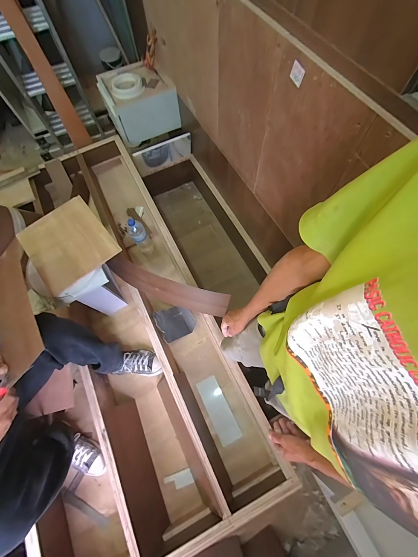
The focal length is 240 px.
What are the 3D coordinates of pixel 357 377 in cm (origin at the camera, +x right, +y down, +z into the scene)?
(15.9, 10.6, 25.8)

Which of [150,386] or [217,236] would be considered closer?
[150,386]

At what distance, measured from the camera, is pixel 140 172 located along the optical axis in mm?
1532

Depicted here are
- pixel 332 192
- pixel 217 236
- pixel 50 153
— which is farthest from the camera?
pixel 50 153

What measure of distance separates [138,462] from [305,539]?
820mm

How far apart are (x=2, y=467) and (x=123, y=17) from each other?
234.7 cm

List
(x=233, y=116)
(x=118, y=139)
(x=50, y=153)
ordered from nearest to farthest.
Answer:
(x=233, y=116), (x=118, y=139), (x=50, y=153)

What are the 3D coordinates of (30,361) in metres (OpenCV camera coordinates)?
(-0.460, 0.215, 0.620)

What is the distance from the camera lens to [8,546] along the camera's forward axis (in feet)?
1.877

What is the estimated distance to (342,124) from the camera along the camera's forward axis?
56.3cm

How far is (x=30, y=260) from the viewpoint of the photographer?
2.984 ft

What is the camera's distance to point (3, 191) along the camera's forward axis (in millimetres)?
1319

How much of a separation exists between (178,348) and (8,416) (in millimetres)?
640

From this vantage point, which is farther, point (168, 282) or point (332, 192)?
point (168, 282)

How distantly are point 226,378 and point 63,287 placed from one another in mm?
763

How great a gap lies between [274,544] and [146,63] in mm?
2507

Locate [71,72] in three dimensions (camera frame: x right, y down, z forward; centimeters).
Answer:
(-88.6, -132.1, 154.6)

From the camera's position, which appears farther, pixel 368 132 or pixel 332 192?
pixel 332 192

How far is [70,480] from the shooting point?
1.013 meters

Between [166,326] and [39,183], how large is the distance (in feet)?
3.765

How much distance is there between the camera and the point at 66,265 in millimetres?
899

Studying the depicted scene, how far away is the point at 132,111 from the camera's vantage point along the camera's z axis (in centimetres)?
140.4

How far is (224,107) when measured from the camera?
94.8cm
